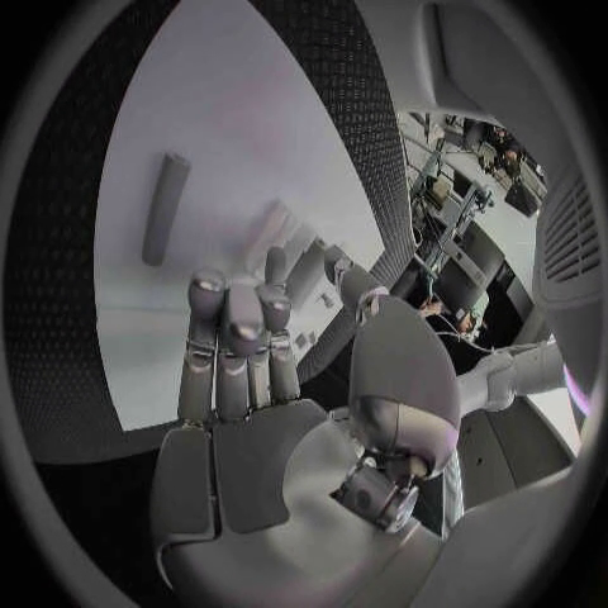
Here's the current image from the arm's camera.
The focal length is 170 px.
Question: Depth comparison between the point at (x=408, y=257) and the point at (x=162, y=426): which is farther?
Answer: the point at (x=408, y=257)

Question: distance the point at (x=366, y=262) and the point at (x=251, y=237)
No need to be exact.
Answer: around 10 in

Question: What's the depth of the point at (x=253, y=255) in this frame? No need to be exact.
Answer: around 6 in

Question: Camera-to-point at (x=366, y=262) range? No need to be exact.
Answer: around 12 in

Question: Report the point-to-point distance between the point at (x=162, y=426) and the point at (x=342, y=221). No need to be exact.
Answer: around 16 in

